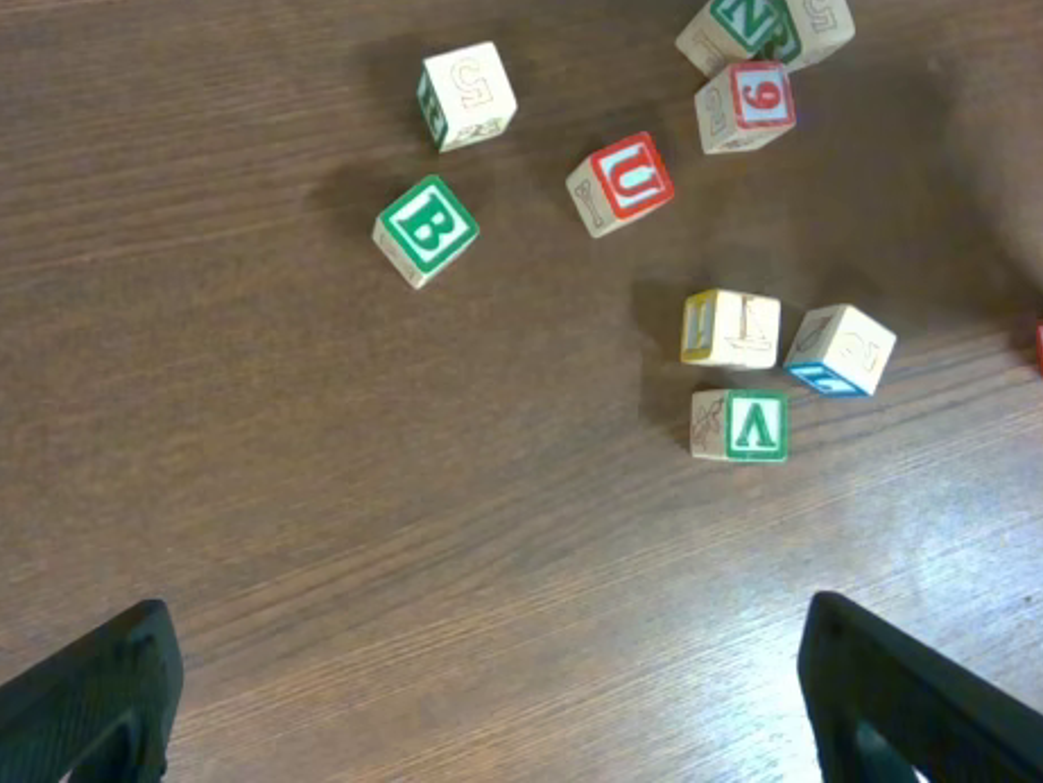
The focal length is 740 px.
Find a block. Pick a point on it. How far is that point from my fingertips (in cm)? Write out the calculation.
Where the fingertips would meet: pixel (488, 637), depth ≈ 9.5 cm
Block: pixel (621, 186), depth ≈ 30.5 cm
Forward = object depth - fingertip depth = 30.5 - 9.5 = 21.0 cm
Right of the fingertips ≈ 5.3 cm
Down from the fingertips ≈ -11.3 cm
Distance = sqrt(forward^2 + right^2 + down^2) = sqrt(21.0^2 + 5.3^2 + (-11.3)^2) = 24.4 cm
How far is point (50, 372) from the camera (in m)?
0.28
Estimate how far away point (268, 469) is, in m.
0.30
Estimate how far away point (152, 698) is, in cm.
8.8
